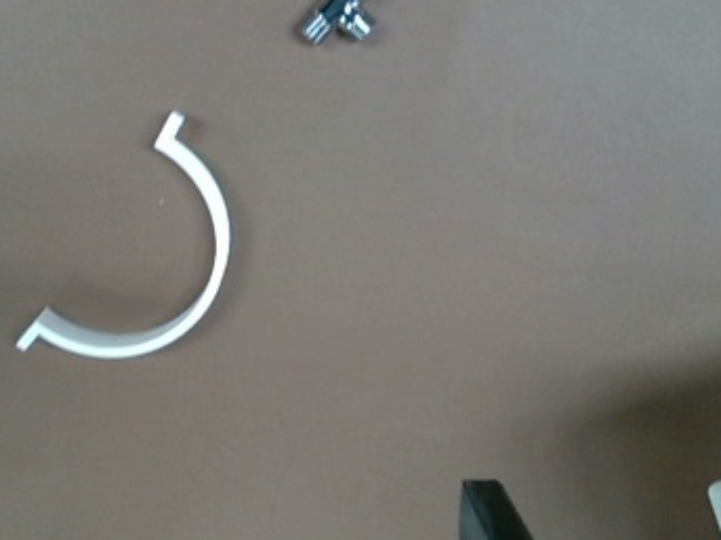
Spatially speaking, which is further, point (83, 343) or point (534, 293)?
point (534, 293)

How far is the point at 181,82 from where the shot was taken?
0.530 metres

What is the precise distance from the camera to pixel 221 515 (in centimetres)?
61.5

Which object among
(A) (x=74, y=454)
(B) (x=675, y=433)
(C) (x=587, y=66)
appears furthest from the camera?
(B) (x=675, y=433)

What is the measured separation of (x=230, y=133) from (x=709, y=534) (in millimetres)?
464

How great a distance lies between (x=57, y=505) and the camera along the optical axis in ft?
1.969

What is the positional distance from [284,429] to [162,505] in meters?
0.108

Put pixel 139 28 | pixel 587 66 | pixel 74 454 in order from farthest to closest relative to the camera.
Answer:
pixel 74 454
pixel 587 66
pixel 139 28

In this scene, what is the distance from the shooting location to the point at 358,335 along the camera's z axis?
588mm

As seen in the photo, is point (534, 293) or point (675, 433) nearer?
point (534, 293)

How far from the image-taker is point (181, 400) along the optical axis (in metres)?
0.588

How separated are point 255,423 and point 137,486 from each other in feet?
0.330

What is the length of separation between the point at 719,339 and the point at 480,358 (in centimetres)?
17.2

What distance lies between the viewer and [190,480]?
60.5 centimetres

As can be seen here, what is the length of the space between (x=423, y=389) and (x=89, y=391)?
0.241m

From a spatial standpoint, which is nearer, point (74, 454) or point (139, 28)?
point (139, 28)

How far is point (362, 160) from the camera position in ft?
1.824

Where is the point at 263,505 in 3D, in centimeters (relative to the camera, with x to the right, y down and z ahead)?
(-7.3, 17.3, 61.6)

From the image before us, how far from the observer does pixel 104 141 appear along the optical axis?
535 mm

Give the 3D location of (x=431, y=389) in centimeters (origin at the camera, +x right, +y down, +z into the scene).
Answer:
(5.0, 8.5, 60.4)

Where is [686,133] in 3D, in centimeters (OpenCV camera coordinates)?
(22.1, -9.4, 57.3)

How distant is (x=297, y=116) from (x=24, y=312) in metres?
0.237

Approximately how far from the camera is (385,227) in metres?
0.570
